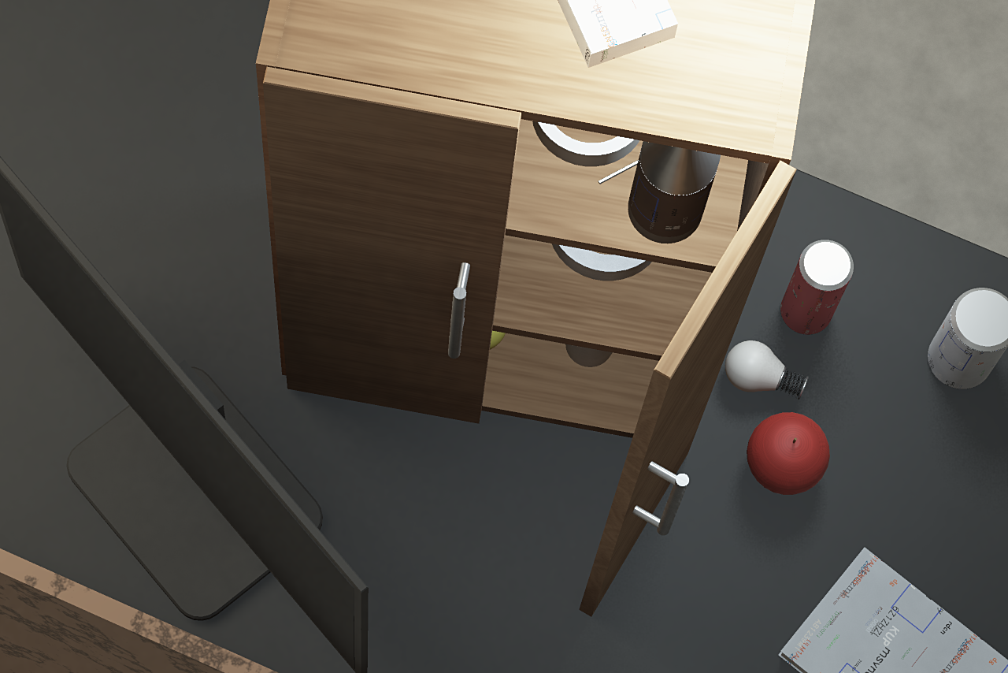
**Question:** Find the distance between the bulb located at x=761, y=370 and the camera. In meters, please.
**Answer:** 2.67 meters.

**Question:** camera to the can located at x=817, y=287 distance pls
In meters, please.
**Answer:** 2.62 meters.

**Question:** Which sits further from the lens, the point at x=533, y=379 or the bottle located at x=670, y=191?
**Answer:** The point at x=533, y=379.

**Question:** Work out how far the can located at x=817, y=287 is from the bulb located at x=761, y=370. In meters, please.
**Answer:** 0.11 meters.

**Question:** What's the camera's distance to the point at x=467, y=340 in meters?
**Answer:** 2.47 meters.

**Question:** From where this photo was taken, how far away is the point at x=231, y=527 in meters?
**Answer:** 2.63 meters.

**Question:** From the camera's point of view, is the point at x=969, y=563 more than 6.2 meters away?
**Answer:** No.

